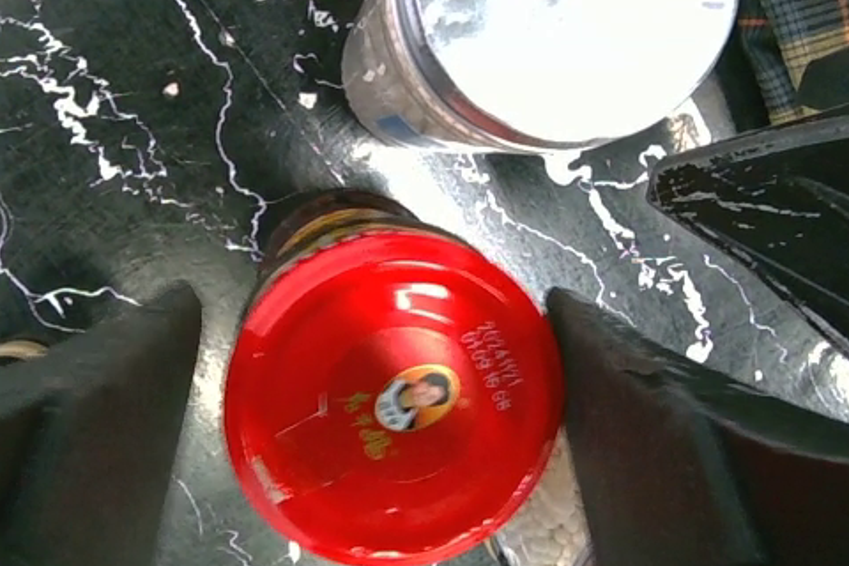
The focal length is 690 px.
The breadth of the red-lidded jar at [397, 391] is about 6.2 cm.
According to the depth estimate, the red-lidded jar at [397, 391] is 12.6 cm from the camera.
